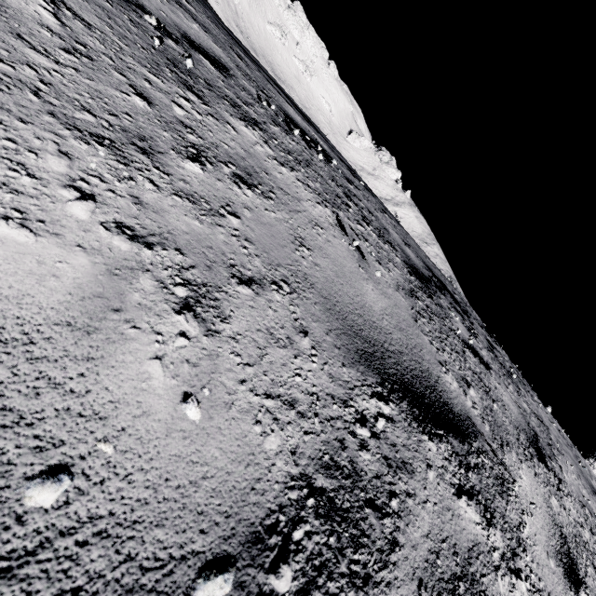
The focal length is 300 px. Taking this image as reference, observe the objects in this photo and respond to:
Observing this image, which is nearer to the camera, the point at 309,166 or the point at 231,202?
the point at 231,202

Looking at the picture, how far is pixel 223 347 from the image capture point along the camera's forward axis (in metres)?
0.87

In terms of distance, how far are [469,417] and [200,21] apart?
388cm

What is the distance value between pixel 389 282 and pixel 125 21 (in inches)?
88.1

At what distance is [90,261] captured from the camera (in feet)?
2.40

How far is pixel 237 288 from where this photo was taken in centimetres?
103

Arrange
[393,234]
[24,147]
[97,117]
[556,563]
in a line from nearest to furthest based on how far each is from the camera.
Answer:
[24,147], [97,117], [556,563], [393,234]

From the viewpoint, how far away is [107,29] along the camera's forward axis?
140cm

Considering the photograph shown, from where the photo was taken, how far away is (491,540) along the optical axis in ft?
4.36

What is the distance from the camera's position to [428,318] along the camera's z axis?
266cm

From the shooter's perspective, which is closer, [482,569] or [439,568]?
[439,568]

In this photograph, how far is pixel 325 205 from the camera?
2227 mm

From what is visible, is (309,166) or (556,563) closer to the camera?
(556,563)

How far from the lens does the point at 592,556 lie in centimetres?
227

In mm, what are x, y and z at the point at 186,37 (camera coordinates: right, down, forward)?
(-793, -1854, 2123)

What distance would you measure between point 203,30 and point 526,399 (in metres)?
6.27

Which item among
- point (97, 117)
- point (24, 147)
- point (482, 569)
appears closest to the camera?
point (24, 147)

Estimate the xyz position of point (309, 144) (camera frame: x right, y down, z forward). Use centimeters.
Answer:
(13, -167, 324)

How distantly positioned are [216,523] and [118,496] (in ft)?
0.70

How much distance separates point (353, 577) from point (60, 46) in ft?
6.46

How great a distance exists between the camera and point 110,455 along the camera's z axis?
0.57m

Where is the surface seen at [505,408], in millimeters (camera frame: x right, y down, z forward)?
(2011, 1071, 2893)

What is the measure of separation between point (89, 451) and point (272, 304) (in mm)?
691
